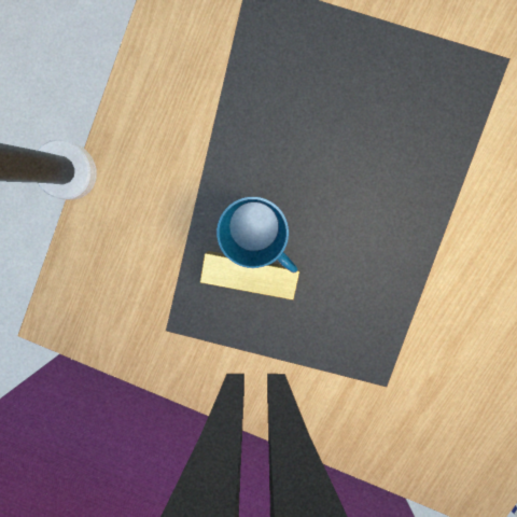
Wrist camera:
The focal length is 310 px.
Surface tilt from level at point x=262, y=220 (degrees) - 0 degrees
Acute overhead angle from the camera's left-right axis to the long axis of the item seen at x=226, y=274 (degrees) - 11 degrees
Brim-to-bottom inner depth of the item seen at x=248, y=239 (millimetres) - 117 millimeters
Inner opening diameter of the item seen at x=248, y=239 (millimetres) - 85 millimeters
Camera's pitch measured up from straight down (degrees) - 10 degrees
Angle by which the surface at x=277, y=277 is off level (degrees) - 0 degrees
